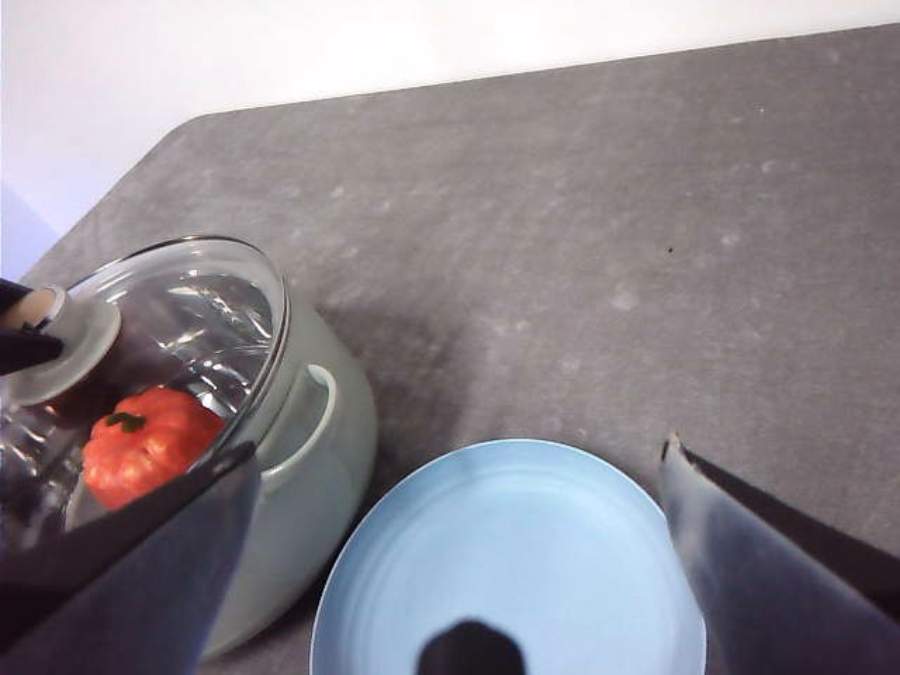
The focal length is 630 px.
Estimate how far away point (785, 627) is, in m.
0.091
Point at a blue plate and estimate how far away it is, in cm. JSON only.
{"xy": [523, 537], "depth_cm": 35.7}
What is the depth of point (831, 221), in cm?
42.9
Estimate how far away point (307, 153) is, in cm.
75.6
